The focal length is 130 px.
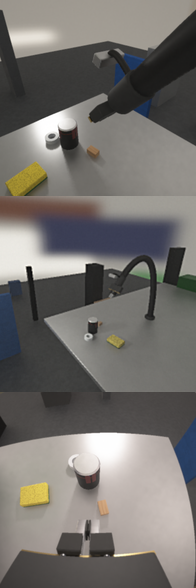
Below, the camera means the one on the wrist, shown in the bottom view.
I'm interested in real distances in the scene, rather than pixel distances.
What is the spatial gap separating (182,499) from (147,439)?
0.299 m

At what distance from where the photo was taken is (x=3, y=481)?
1.413ft

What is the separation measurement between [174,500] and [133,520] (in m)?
0.184

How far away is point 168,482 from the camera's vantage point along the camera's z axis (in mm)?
430

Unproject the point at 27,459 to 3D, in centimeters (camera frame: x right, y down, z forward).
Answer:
(-29.9, -13.2, 46.6)

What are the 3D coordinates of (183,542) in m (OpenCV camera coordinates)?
(0.310, 0.189, 0.349)

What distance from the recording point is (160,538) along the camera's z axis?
0.359m

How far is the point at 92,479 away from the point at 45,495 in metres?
0.165

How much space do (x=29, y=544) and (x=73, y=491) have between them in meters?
0.241

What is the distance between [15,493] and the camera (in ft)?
1.349

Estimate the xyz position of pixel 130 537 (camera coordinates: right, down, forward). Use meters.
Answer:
(0.103, 0.149, 0.363)

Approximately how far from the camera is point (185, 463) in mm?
1334

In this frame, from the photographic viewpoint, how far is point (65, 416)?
1864 mm

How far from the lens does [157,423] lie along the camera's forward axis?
1.827 m

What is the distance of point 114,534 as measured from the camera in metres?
0.367

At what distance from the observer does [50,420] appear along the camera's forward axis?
1.838 meters

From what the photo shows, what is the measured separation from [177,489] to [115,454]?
284 millimetres
